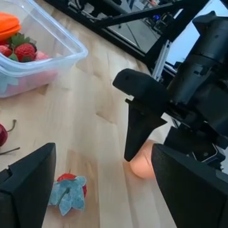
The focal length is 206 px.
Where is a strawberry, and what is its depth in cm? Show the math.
Position in the image: (70, 189)
Opposite edges: (63, 215), (73, 174)
Size in pixels = √((73 - 63)² + (215 - 174)²) = 42 px
Actual size ≈ 3.9 cm
Distance = focal length · actual size / size in pixels = 206 · 3.9 / 42 = 19.1 cm
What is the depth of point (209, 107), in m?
0.22
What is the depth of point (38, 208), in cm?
7.8
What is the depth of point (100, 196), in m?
0.23
